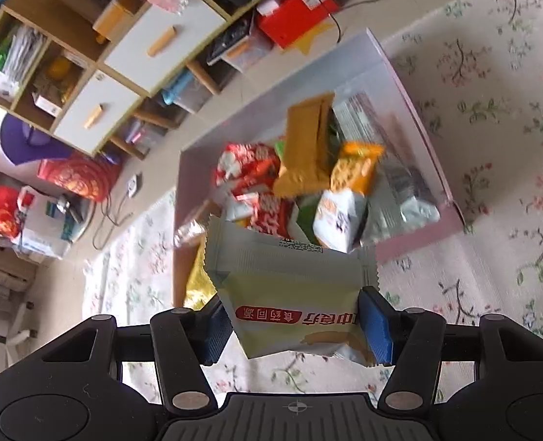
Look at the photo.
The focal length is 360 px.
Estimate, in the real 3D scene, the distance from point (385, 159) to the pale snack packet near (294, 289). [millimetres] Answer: It's about 139 millimetres.
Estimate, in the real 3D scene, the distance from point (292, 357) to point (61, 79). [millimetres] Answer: It's about 1319 millimetres.
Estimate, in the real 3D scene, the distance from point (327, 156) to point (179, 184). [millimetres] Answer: It's about 195 millimetres.
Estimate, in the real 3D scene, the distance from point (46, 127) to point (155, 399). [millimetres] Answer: It's about 1174 millimetres.
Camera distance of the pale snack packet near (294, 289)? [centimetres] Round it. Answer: Depth: 11 centimetres.
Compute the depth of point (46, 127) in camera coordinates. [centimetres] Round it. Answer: 113 centimetres.
